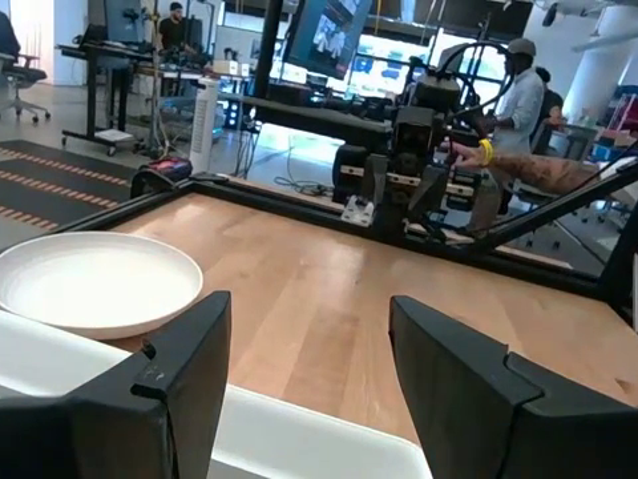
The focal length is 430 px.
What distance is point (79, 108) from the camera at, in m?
Maybe 4.682 metres.
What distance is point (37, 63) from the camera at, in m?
Maybe 4.801 metres.
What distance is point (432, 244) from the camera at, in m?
Maybe 0.755 metres.
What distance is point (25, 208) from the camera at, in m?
Maybe 2.575 metres.
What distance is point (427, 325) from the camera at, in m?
Maybe 0.089 metres.
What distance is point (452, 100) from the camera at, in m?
Maybe 0.594 metres.
